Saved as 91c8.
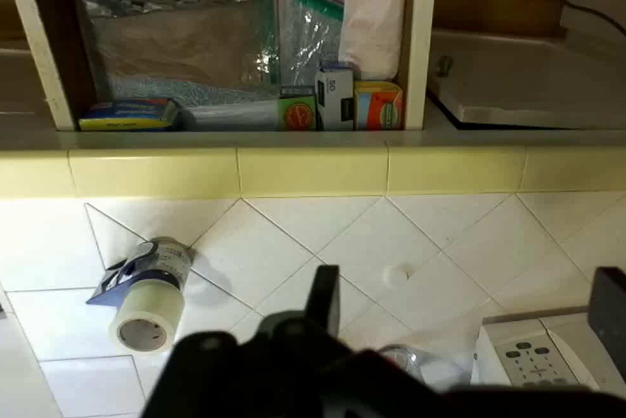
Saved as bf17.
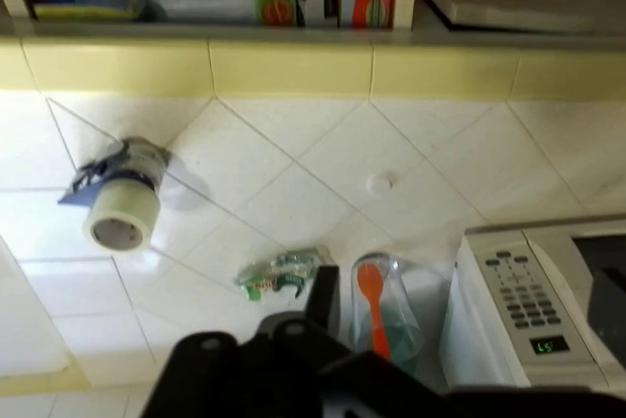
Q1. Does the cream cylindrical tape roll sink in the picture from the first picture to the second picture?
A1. no

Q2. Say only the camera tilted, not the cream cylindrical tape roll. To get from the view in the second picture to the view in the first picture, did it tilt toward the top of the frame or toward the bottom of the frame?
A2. toward the top of the frame

